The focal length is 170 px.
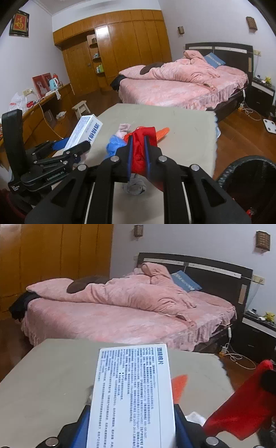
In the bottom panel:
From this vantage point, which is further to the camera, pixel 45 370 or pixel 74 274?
pixel 74 274

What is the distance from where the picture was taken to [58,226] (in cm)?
241.4

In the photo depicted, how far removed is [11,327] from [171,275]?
238.5cm

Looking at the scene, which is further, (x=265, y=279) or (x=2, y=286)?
(x=2, y=286)

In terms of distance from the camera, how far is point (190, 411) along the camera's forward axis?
0.30 metres

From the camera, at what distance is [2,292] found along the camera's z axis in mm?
2144

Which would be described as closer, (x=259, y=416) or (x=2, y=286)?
(x=259, y=416)

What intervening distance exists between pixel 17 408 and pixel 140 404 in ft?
0.96

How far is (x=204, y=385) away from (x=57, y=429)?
33.4 centimetres

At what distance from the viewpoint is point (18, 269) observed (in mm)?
2218

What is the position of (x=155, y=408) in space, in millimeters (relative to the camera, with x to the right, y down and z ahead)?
(11, 44, 99)

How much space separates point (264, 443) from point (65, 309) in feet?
3.71

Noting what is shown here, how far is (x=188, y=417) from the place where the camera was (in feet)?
0.79

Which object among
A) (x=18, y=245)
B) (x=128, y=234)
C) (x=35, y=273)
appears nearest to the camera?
(x=18, y=245)

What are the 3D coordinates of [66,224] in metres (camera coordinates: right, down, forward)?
(-1.245, -2.111, 2.498)

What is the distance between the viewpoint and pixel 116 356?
13.1 cm

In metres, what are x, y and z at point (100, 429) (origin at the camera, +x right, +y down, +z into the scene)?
(-0.023, 0.056, 0.091)

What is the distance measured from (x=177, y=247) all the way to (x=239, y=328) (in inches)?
61.47

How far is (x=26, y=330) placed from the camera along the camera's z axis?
1407 millimetres

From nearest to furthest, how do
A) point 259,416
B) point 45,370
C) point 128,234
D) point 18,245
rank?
point 259,416, point 45,370, point 18,245, point 128,234

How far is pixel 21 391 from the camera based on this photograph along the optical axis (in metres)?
0.30

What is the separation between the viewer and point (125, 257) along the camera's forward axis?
3.21 metres

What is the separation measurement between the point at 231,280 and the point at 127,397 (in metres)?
2.36
